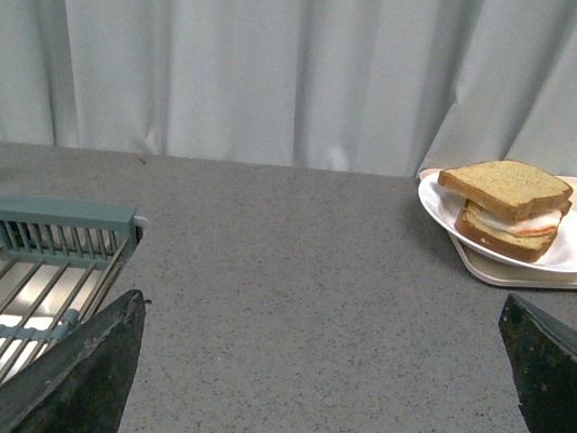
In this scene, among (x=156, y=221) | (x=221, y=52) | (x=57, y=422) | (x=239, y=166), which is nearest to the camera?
(x=57, y=422)

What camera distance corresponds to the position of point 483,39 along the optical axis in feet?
1.899

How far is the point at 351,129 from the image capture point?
668 mm

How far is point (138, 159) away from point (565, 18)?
64.9cm

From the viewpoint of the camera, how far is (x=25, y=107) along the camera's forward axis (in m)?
0.675

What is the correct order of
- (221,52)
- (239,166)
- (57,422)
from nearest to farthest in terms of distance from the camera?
(57,422)
(221,52)
(239,166)

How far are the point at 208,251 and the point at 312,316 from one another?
155 millimetres

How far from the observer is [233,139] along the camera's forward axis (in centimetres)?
68.4

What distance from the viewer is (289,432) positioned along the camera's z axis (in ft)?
1.057

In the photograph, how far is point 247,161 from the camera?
70.4 cm

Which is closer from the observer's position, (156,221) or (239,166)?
(156,221)

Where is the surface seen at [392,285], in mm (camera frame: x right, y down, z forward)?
(114, 76, 476)

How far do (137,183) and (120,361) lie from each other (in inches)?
23.31

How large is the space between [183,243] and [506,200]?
383 mm

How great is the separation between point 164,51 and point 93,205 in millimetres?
250

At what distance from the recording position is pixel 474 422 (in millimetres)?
340

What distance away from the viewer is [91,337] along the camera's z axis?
3.04 inches

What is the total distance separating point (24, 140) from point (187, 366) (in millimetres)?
558

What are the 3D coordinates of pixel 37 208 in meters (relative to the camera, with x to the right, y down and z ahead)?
(-0.308, -0.009, 0.517)

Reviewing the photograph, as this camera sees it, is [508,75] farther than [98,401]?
Yes

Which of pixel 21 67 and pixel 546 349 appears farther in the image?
pixel 21 67

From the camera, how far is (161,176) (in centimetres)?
66.0

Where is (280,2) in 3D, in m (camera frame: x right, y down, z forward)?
(-0.010, -0.282, 0.573)
